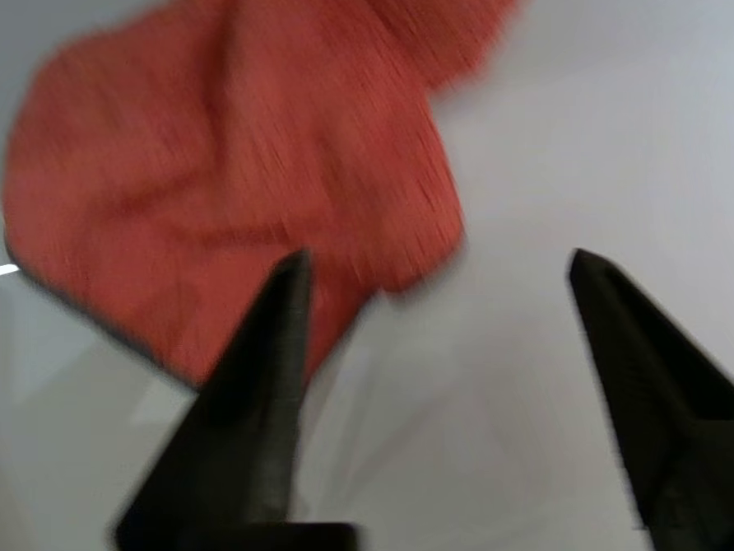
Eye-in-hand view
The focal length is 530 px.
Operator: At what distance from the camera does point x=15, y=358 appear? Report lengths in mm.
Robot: 175 mm
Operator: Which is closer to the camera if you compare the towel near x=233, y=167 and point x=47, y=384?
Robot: The towel near x=233, y=167
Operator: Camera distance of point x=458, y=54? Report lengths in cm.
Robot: 17.5 cm
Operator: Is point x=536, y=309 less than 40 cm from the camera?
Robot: Yes
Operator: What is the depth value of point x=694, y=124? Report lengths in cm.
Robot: 22.7 cm
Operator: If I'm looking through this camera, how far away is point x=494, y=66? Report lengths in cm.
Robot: 20.9 cm
